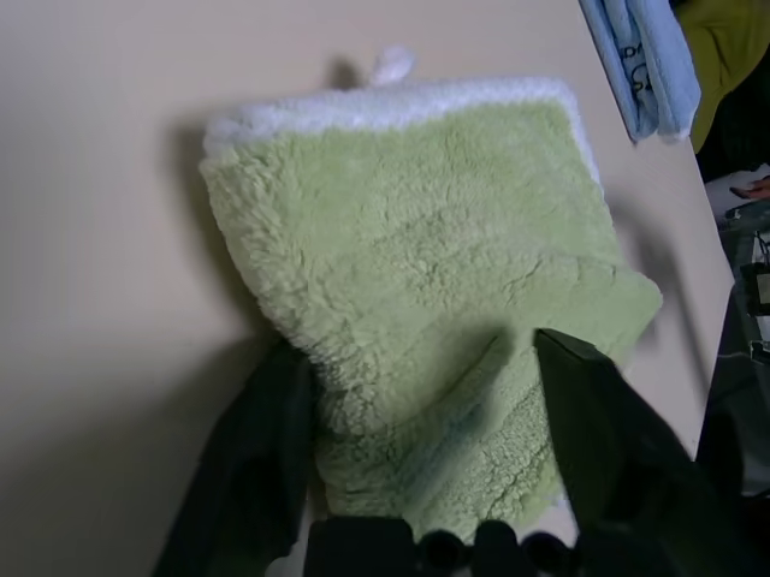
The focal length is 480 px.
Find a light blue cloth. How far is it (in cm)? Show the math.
Pixel: (640, 41)
Endpoints: (608, 78), (688, 48)
Size in the image = √((688 - 608)² + (78 - 48)²) = 85 px
True size ≈ 6.7 cm
Depth = focal length × true size / size in the image = 480 × 6.7 / 85 = 37.8 cm
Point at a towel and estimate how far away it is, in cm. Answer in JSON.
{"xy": [413, 225], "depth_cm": 13.3}
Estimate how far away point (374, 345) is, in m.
0.116
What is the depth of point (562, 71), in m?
0.329
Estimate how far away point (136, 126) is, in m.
0.112
